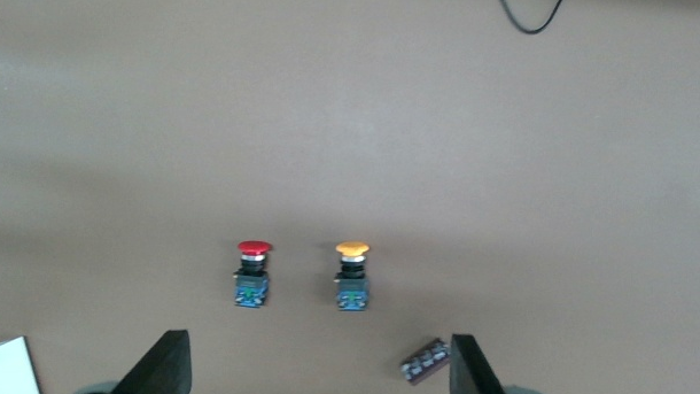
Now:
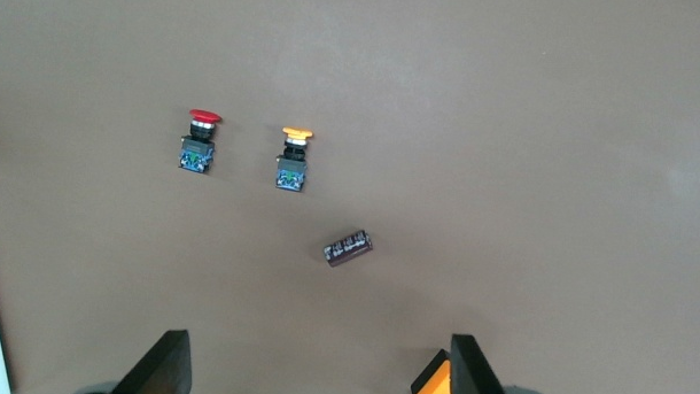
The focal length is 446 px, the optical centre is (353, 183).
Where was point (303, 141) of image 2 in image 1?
[360, 257]
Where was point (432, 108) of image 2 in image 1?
[489, 196]
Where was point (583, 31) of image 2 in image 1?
[634, 86]
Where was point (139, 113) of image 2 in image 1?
[187, 254]
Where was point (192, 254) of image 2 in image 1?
[261, 393]
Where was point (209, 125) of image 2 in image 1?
[260, 257]
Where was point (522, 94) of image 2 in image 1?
[583, 164]
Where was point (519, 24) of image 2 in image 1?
[563, 93]
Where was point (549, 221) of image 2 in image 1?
[644, 294]
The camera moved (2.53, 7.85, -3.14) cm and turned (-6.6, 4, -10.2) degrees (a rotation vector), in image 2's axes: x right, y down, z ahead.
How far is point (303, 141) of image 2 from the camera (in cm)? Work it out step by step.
Match in image 1: (360, 257)
Lens distortion: small
Corrected for the turn = (360, 257) rotated by (6.6, -4, 10.2) degrees = (321, 203)
Parallax in y = 203 - 141 = 62 px
Pixels from centre = 203 - 183 = 20 px
Depth = (focal length * move down - pixels from centre * move ahead) / parallax = (446 * 7.85 - 20 * (-3.14)) / 62 = (3501.1 - (-62.8)) / 62 = 3563.9 / 62 = 57.5 cm
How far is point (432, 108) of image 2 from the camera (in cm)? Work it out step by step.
Match in image 1: (489, 196)
Lens distortion: small
Corrected for the turn = (489, 196) rotated by (6.6, -4, 10.2) degrees = (456, 166)
Parallax in y = 166 - 108 = 58 px
Pixels from centre = 166 - 183 = -17 px
Depth = (focal length * move down - pixels from centre * move ahead) / parallax = (446 * 7.85 - (-17) * (-3.14)) / 58 = (3501.1 - 53.38) / 58 = 3447.72 / 58 = 59.4 cm
